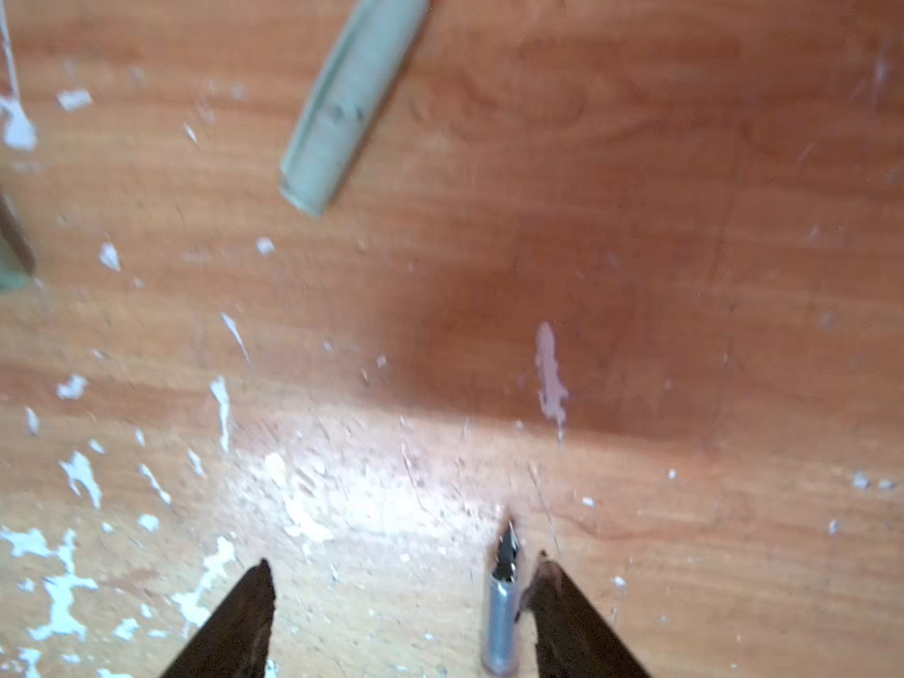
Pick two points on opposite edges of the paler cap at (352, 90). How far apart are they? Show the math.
True size ≈ 1.8 cm
Edges: (320, 74), (382, 105)
Size in the image = √((382 - 320)² + (105 - 74)²) = 69 px
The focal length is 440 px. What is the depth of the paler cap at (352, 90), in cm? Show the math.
Distance from the camera = focal length × true size / size in the image = 440 × 1.8 / 69 = 11.5 cm
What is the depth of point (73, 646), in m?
0.168
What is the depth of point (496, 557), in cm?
14.1
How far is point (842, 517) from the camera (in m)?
0.128
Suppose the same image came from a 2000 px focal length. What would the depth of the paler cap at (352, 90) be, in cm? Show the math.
Distance from the camera = focal length × true size / size in the image = 2000 × 1.8 / 69 = 52.2 cm
